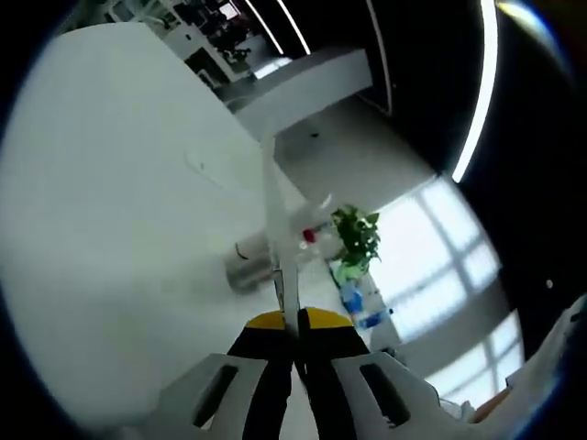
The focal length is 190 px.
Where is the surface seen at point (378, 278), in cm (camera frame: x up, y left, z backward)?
(-71.2, -99.0, -215.7)

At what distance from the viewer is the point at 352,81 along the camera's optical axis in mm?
2297

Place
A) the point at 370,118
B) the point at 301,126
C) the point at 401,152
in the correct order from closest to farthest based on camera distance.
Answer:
the point at 401,152, the point at 370,118, the point at 301,126

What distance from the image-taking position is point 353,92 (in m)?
2.47

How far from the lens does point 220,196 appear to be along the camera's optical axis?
0.36 m

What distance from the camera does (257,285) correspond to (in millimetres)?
315

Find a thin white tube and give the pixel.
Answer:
[273, 212]

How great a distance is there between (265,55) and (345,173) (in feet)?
13.89

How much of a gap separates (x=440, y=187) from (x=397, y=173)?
2.301 ft

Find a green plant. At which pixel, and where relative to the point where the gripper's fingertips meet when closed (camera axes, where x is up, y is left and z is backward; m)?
[356, 236], offset (-0.037, -0.304, -0.837)

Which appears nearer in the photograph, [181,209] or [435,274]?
[181,209]

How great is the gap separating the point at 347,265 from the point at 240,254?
1.02 m

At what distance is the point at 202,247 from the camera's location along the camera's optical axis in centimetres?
24.1

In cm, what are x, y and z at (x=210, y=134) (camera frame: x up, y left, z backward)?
(23.0, 23.3, -45.0)

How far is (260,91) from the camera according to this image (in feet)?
7.19

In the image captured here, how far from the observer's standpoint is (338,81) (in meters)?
2.26

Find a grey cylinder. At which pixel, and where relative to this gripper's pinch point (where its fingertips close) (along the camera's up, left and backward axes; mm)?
(243, 267), offset (-13, 69, -124)

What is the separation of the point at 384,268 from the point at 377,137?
6.742ft

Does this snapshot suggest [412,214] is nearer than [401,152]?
Yes

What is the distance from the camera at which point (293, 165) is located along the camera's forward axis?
3.07 metres
